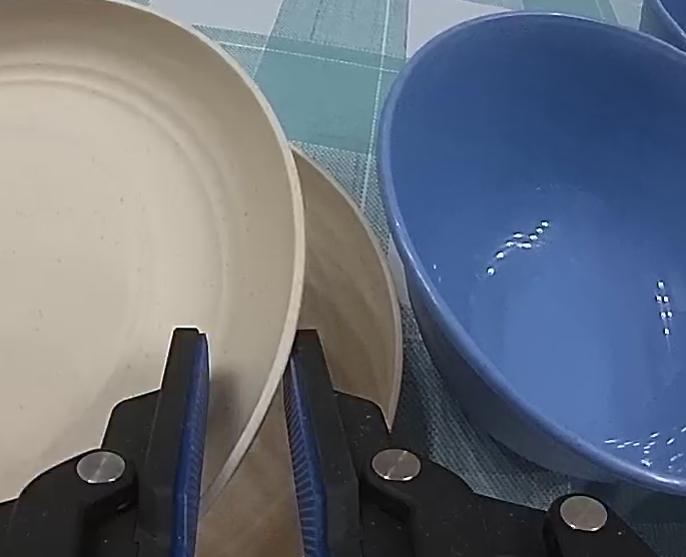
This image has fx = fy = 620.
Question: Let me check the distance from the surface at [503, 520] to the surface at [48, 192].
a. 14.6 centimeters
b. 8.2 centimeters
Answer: a

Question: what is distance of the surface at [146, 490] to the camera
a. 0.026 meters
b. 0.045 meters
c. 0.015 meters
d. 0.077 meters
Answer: d

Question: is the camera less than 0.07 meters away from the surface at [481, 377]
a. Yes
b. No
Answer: b

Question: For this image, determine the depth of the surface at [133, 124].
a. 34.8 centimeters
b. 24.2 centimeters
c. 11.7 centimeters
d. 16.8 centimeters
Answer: d

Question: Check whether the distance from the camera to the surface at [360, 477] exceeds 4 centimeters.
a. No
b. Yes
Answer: b

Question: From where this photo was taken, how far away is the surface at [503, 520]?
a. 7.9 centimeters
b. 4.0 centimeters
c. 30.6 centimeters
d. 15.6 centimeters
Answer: a

